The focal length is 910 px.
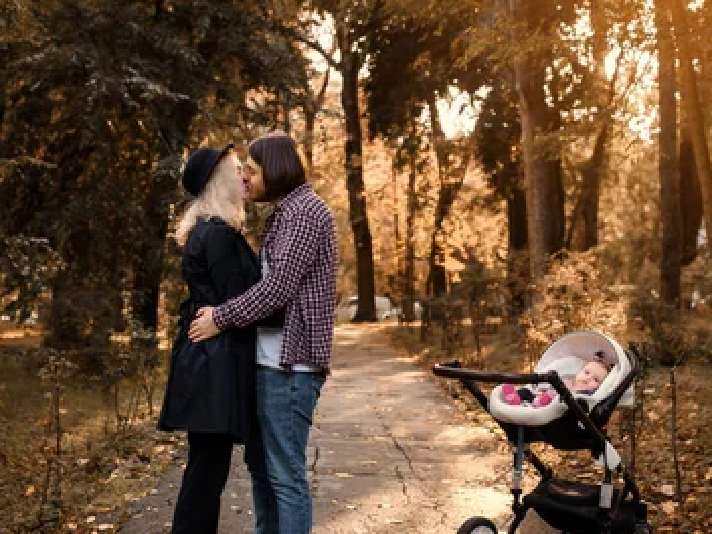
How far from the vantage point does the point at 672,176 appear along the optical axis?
675 inches

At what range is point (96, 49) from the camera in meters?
15.2

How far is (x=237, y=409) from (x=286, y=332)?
42cm

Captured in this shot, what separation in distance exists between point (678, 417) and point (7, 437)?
7.53 meters

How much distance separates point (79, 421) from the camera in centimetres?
1128

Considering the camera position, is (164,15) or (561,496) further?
(164,15)

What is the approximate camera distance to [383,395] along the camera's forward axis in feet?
41.2

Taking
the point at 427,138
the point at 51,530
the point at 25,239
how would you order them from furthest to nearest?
the point at 427,138
the point at 25,239
the point at 51,530

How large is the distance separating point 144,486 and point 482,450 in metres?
3.23

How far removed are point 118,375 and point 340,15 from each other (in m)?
7.78

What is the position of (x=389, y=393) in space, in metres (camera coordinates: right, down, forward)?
(0.46, 1.76, 12.74)

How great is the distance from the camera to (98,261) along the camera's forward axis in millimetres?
16837

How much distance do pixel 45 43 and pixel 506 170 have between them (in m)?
11.7

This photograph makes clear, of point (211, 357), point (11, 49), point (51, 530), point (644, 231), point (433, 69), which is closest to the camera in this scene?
point (211, 357)

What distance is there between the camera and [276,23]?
2000cm

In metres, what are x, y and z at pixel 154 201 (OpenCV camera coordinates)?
(-3.68, -1.20, 16.59)

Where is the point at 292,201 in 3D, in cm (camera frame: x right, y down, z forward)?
(-31, -31, 435)

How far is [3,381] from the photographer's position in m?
15.8

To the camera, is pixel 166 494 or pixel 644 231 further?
pixel 644 231

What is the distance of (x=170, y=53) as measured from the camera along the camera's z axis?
652 inches

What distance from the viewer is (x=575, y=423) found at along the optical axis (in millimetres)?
4736

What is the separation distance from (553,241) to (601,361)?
11.8m

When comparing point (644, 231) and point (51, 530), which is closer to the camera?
point (51, 530)
